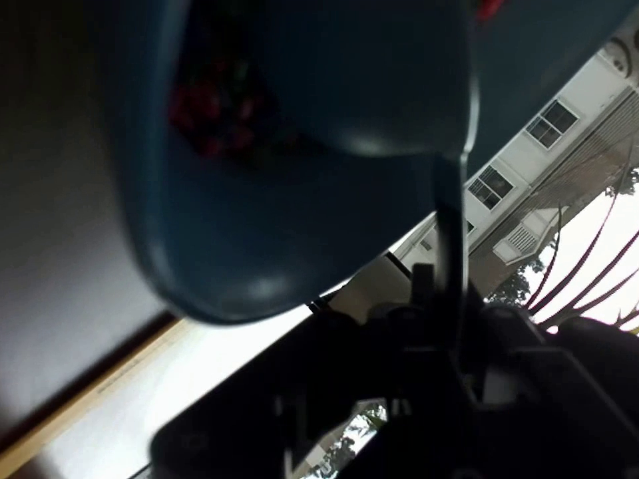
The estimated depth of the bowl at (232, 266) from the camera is 15.4 cm.
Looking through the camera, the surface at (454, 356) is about 10.2 cm away.
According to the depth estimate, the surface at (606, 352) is 10.9 cm from the camera.
